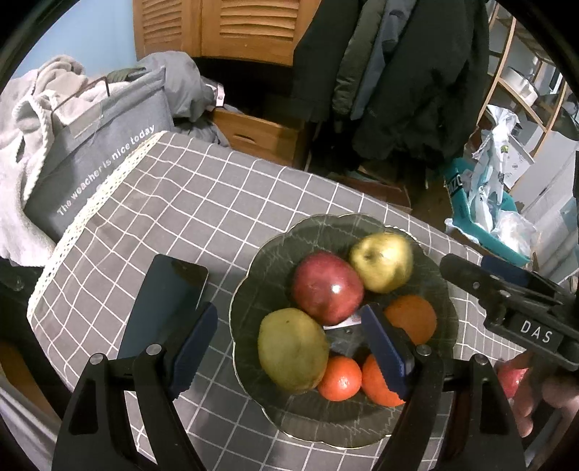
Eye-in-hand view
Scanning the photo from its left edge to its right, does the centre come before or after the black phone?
after
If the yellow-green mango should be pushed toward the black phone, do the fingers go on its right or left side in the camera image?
right
